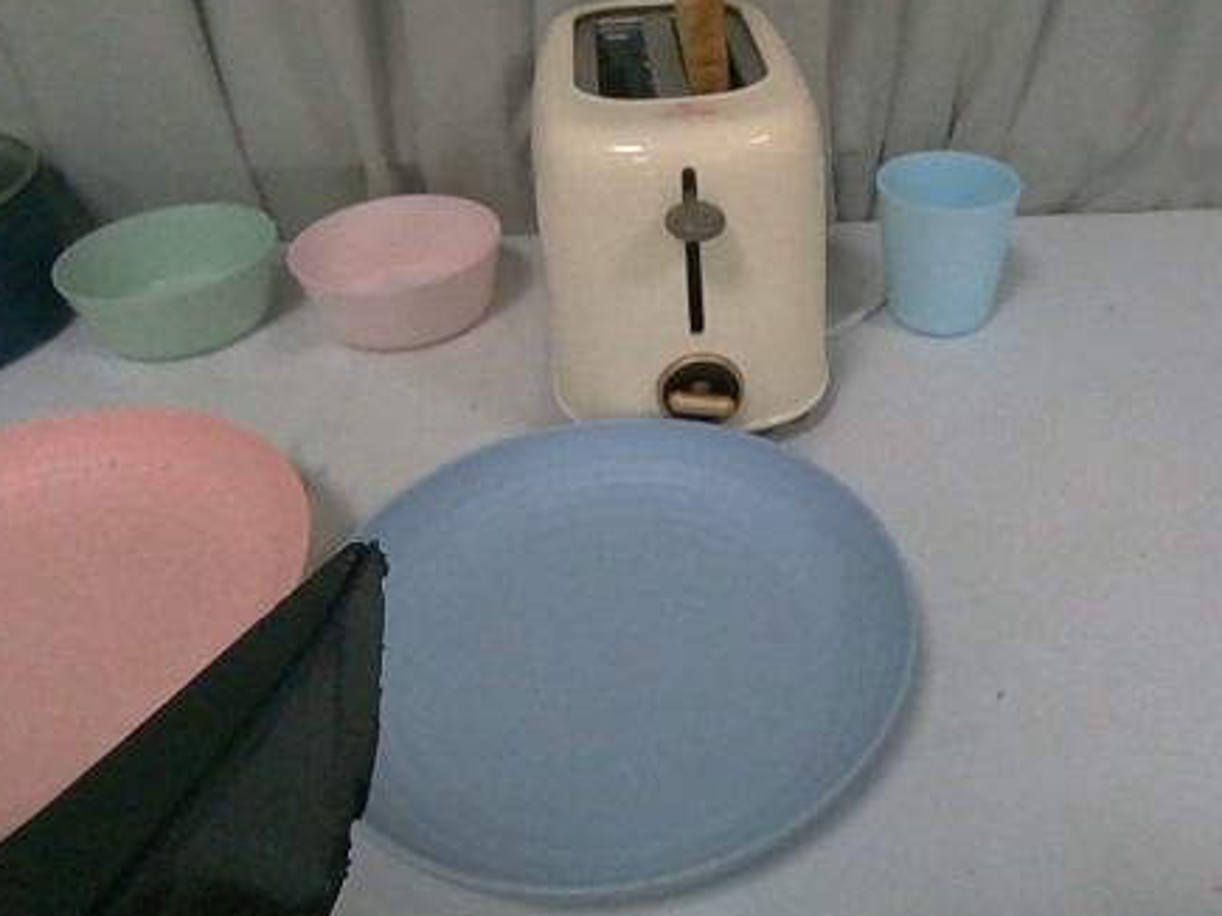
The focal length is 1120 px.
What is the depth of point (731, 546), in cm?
47.2
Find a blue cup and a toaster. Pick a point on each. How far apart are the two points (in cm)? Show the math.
Blue cup: pixel (970, 240), depth ≈ 57.7 cm
Toaster: pixel (678, 198), depth ≈ 46.4 cm
Difference in the image plane ≈ 14.8 cm
Depth difference = 57.7 − 46.4 = 11.3 cm
Distance = √(difference in the image plane² + depth difference²) = √(14.8² + 11.3²) = 18.6 cm
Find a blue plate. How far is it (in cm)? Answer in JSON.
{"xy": [653, 622], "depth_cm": 43.6}
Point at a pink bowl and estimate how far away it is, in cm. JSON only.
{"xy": [397, 243], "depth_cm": 67.5}
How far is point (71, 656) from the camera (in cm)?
43.0
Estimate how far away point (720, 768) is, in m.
0.379
